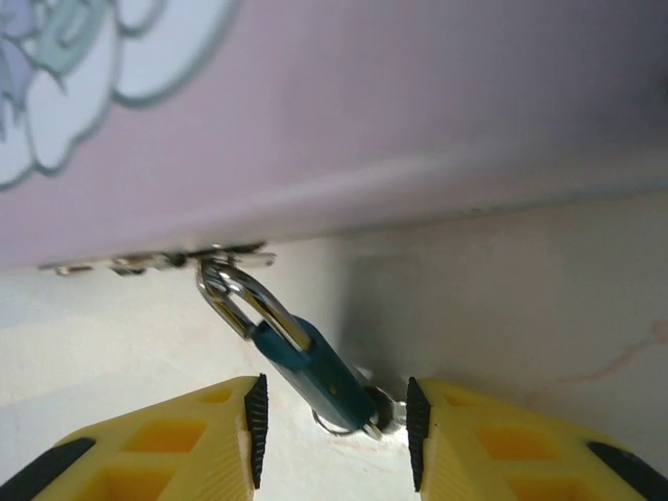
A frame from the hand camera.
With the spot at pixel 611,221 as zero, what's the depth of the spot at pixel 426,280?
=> by 21 millimeters
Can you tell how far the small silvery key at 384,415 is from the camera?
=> Approximately 107 millimeters.
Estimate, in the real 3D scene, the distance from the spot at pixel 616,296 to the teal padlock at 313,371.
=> It's about 63 millimeters.
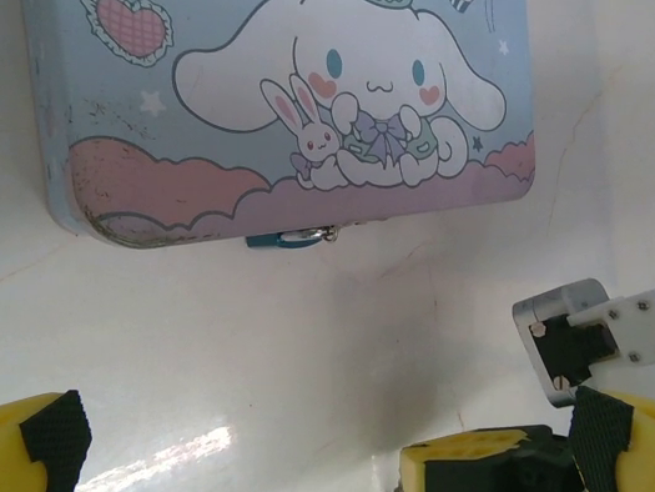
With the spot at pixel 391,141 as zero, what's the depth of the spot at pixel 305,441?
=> by 73 millimeters
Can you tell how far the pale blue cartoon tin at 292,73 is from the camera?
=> Approximately 132 millimeters.
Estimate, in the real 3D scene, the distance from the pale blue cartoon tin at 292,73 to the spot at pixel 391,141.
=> It's about 40 millimeters.
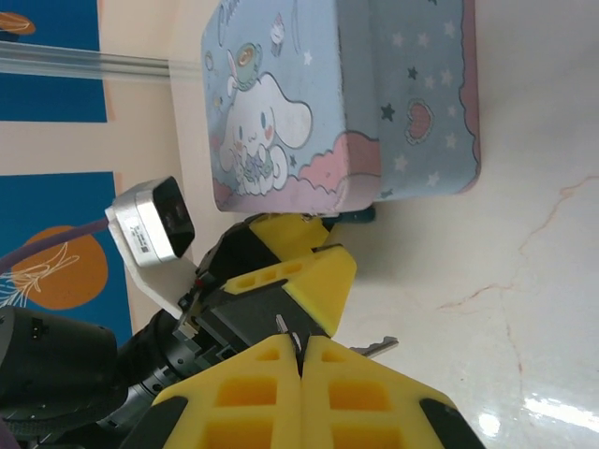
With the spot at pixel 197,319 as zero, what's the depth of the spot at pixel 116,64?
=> by 612 millimeters
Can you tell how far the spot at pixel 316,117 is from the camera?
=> Approximately 136 millimeters.
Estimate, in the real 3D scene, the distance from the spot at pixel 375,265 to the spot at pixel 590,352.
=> It's about 119 millimeters.
